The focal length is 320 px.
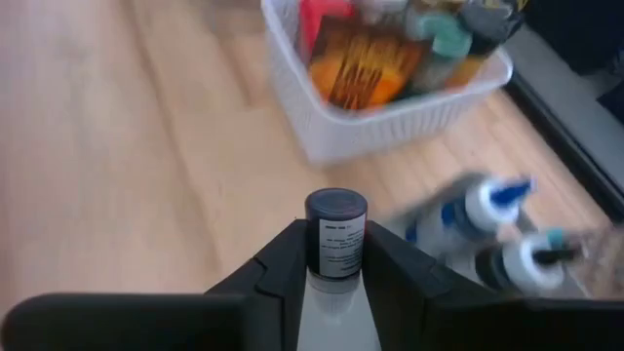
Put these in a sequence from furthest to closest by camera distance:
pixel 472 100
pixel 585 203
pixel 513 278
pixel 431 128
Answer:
pixel 585 203
pixel 431 128
pixel 472 100
pixel 513 278

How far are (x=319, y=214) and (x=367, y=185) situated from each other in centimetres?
21.2

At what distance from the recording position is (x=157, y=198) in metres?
0.252

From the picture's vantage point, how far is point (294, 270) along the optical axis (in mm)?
76

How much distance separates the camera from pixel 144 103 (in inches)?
11.34

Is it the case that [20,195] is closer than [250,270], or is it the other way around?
[250,270]

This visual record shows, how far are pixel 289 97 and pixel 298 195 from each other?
8.5 cm

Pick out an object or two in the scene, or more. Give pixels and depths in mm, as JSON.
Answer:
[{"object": "small bottle", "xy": [335, 229], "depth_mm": 89}]

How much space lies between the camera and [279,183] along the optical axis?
0.279 m

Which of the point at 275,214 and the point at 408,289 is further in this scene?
the point at 275,214

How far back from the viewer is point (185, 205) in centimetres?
25.4

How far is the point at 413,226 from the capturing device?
0.261 meters

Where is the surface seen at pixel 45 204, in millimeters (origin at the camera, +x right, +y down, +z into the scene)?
(-197, 20, 233)

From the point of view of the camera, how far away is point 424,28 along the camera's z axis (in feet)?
0.777

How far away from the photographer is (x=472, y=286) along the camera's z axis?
0.204 ft

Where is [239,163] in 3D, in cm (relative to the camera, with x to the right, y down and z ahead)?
(-6.2, -1.2, 28.0)

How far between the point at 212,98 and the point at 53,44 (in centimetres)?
15.8
